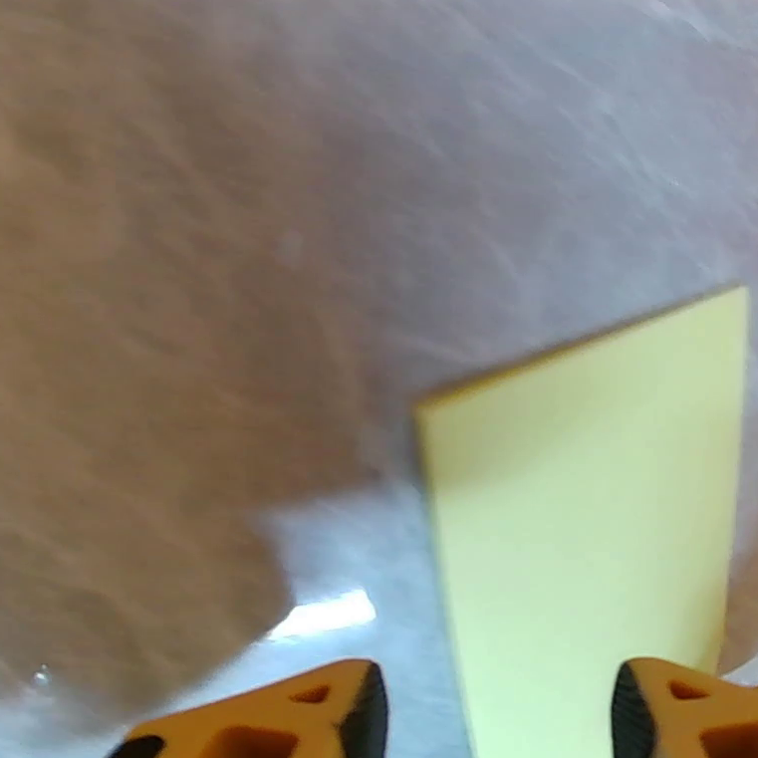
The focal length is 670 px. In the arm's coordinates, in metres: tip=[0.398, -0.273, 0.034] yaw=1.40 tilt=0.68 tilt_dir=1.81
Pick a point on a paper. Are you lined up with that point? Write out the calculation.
Paper: at (582, 474)
Spot straight below the gripper: (368, 593)
Error right in the image ≈ 0.050 m
Error up in the image ≈ 0.010 m
Image right, in the arm's axes = (cos(yaw), sin(yaw)) = (cos(1.40), sin(1.40)) = (0.170, 0.985)
Image up, in the arm's axes = (-sin(yaw), cos(yaw)) = (-0.985, 0.170)
Move = error right × image right + error up × image up = 0.050 × (0.170, 0.985) + 0.010 × (-0.985, 0.170) = (-0.001, 0.051) m
New position = tip + move = (0.398, -0.273) + (-0.001, 0.051) = (0.397, -0.222) m
Length of the move = √((-0.001)² + 0.051²) = 0.051 m
Lined up (within 0.02 m)? 0.051 ≥ 0.02, so no
